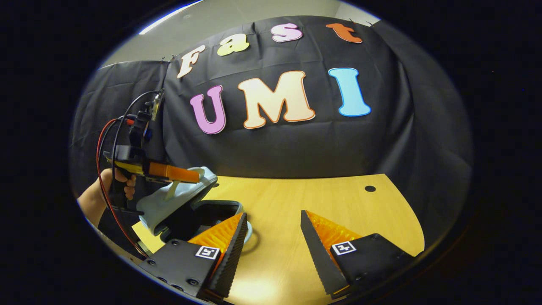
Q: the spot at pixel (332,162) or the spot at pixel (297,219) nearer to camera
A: the spot at pixel (297,219)
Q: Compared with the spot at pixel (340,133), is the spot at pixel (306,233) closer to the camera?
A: yes
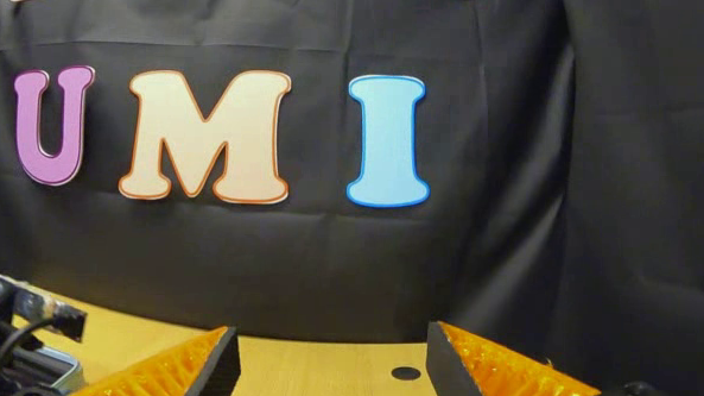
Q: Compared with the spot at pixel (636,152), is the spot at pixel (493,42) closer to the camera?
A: no
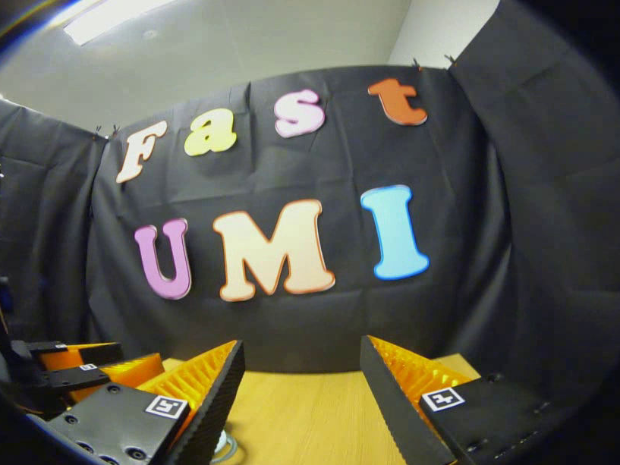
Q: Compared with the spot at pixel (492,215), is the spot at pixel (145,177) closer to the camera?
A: no
